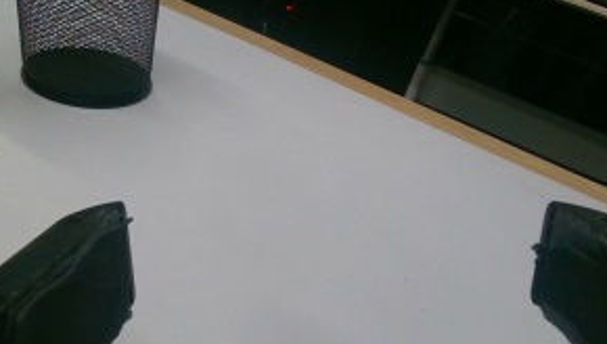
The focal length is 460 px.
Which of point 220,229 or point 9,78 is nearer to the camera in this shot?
point 220,229

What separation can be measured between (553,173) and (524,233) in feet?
0.562

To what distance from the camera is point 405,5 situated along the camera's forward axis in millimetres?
1626

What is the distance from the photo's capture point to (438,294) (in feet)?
0.768

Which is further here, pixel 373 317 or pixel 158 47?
pixel 158 47

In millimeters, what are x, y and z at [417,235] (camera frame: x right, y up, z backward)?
(68, -38, -272)

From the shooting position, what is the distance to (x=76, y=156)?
0.242 m

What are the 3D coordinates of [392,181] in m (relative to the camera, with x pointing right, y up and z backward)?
(0.062, -0.007, -0.317)

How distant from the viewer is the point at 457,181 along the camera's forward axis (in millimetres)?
346

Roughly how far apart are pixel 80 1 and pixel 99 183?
10.5 cm

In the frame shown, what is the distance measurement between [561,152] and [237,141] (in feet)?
5.444

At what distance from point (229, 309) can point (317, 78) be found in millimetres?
295

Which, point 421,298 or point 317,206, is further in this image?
point 317,206

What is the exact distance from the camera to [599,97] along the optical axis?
5.194ft

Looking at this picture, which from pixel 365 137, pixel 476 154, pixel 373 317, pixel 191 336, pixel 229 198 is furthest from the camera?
pixel 476 154

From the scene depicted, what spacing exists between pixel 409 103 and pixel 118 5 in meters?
0.336

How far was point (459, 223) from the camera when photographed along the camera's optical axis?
0.297 m

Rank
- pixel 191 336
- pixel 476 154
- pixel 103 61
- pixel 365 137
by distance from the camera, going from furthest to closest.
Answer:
1. pixel 476 154
2. pixel 365 137
3. pixel 103 61
4. pixel 191 336

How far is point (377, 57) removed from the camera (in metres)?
1.725

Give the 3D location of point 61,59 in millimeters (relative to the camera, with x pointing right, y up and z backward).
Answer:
(-145, 67, -271)

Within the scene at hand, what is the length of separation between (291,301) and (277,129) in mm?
158

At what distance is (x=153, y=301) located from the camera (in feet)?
0.596

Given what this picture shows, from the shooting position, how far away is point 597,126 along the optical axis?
1594mm
